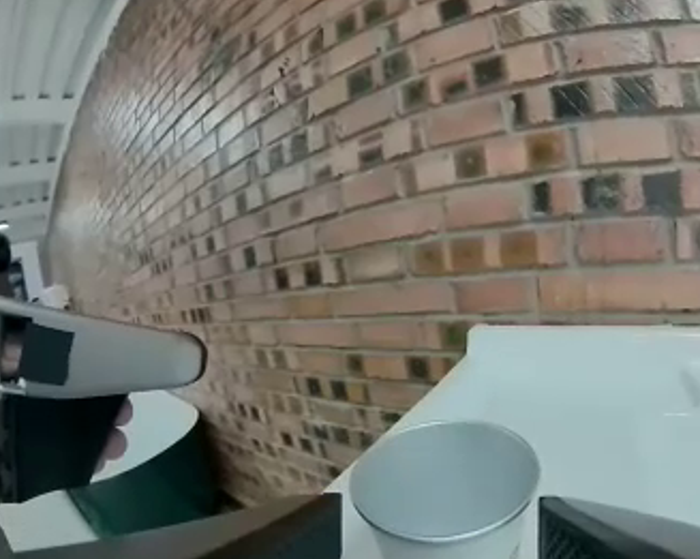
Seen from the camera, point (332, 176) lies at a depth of 57.7 cm.
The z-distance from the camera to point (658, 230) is 27.1 cm.
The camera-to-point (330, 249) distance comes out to 60.2 cm.
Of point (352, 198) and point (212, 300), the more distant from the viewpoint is point (212, 300).
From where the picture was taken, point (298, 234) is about 65.2 cm away.
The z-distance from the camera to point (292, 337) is 71.5 cm.
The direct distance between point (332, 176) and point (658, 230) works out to 49.9 cm.
